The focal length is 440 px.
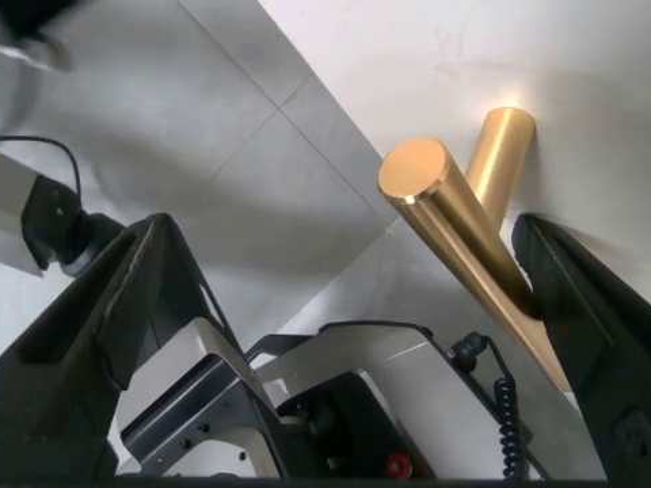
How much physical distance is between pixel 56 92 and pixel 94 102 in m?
0.043

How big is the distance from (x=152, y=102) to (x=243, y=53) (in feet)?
0.446

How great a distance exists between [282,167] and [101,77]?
0.288m

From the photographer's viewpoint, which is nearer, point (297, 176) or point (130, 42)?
point (130, 42)

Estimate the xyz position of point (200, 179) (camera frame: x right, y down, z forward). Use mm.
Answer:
(-194, -100, 679)

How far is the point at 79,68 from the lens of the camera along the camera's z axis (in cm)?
52.1

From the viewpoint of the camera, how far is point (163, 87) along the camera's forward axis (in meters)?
0.564

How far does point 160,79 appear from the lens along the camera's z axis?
0.554m

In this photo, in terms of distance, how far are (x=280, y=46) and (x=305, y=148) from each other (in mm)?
169

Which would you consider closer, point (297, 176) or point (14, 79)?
point (14, 79)

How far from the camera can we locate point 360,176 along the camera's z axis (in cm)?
78.2

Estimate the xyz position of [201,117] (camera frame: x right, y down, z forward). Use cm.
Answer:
(-17.3, -17.7, 61.0)

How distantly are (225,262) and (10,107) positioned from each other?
1.332ft

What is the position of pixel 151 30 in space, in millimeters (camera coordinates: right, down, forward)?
(-206, -253, 511)

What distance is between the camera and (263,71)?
0.589 m

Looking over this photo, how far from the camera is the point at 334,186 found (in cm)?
77.7

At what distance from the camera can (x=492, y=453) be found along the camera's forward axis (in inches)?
18.90

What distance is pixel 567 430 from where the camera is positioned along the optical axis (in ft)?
2.106

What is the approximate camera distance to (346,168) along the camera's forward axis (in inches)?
29.89

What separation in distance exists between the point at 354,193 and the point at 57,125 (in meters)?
0.475
